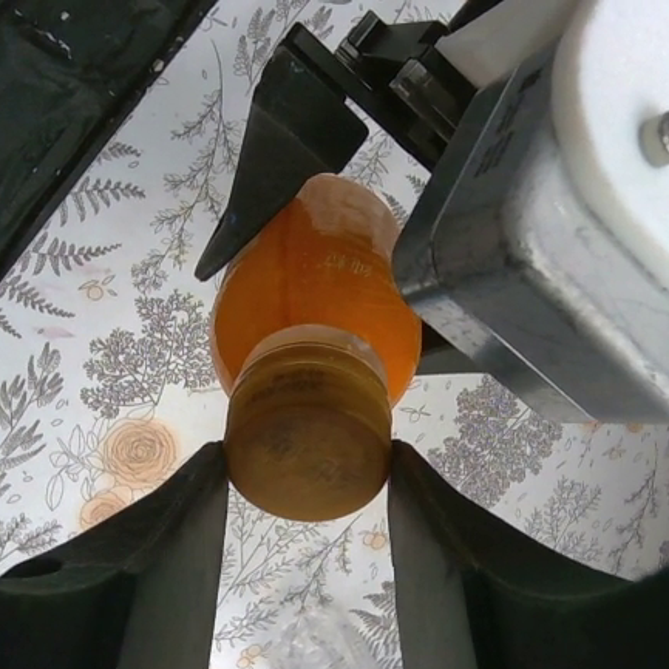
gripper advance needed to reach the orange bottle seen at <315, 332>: 2 cm.
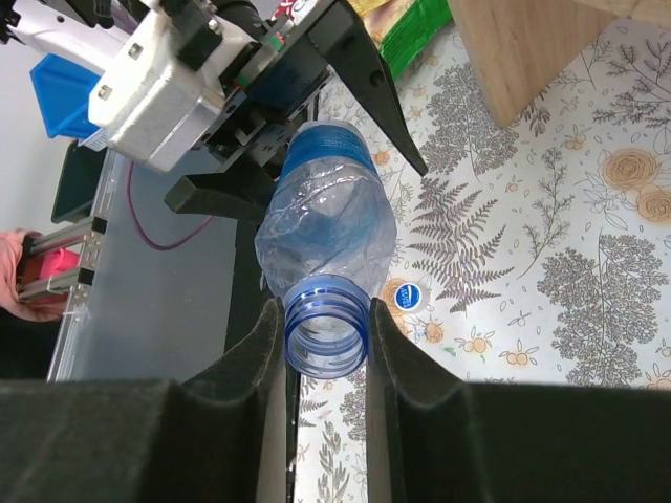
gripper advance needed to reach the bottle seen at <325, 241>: 4 cm.
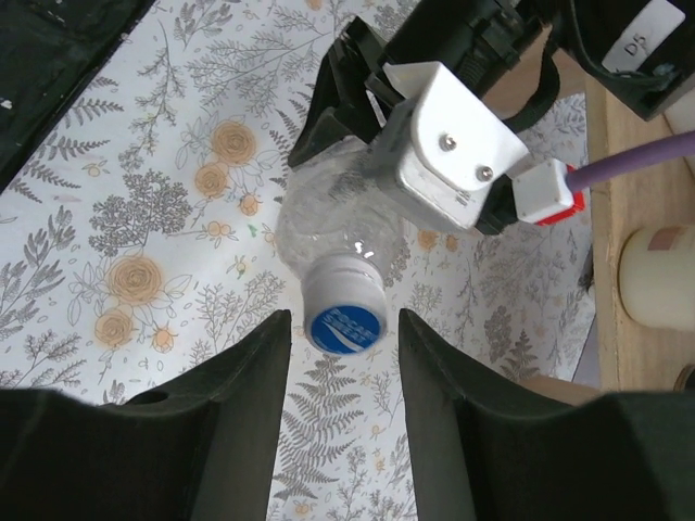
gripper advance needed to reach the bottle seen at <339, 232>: 4 cm.
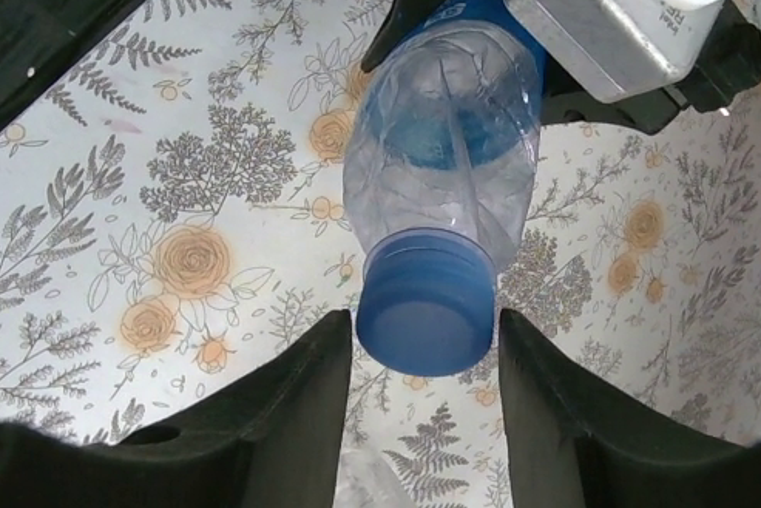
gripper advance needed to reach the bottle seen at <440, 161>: 5 cm.
